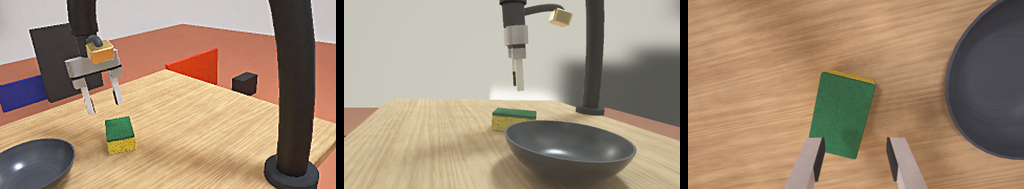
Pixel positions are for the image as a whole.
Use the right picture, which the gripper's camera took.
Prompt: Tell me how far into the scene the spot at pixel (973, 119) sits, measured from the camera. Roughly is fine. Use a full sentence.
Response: The camera sees the spot at pixel (973, 119) at a depth of 209mm.

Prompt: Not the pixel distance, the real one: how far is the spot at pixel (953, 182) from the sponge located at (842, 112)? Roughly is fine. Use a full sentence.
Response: Taking depth into account, the spot at pixel (953, 182) and the sponge located at (842, 112) are 191mm apart.

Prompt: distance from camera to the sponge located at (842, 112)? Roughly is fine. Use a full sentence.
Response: Looking through the camera, the sponge located at (842, 112) is about 192mm away.

